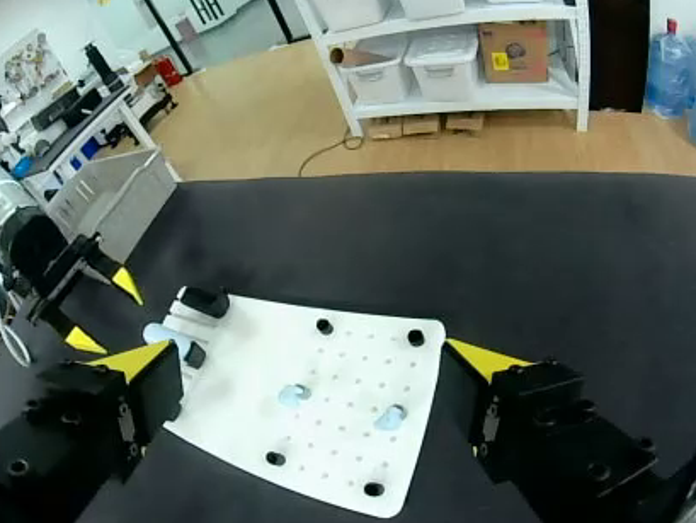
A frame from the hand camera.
Q1. Please tell me the depth of pixel (232, 336) as seen from the camera. Report lengths in millimeters.
A1. 336

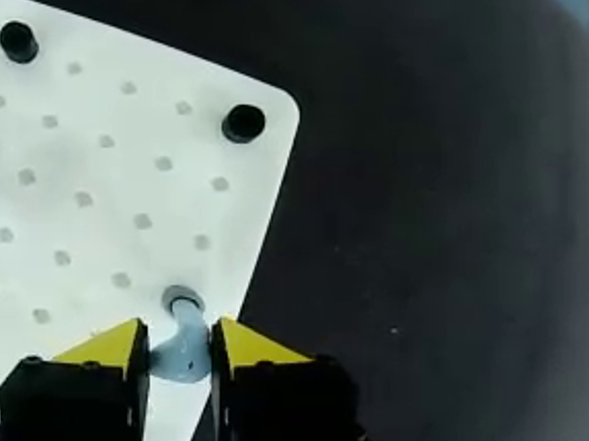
Q2. Please tell me the depth of the earbud near (175, 306) as seen from the camera. Report lengths in millimeters.
A2. 121

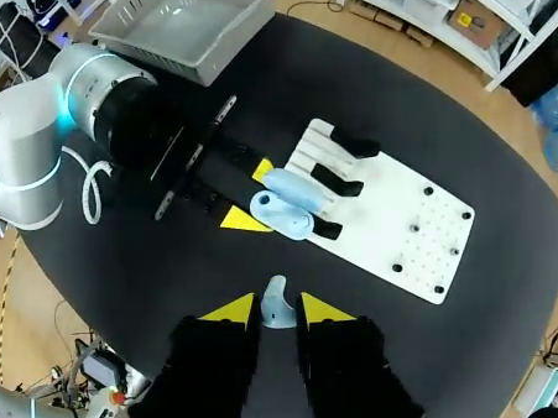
Q3. Please tell me the depth of the case near (283, 212) as seen from the camera. Report lengths in millimeters.
A3. 187

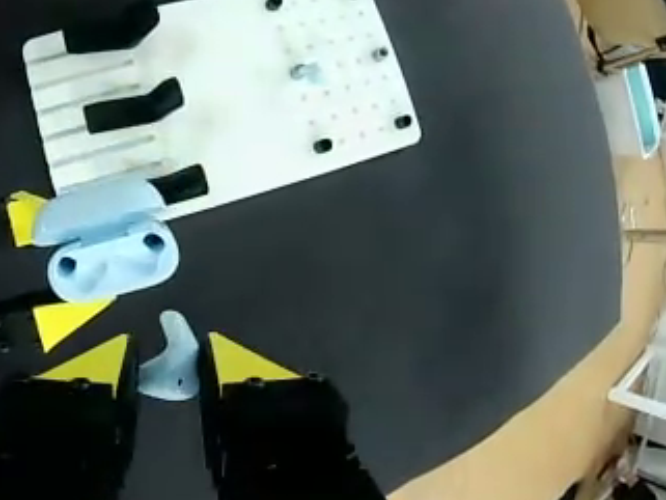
Q4. Please tell me the depth of the earbud near (171, 370) as seen from the camera. Report lengths in millimeters.
A4. 96

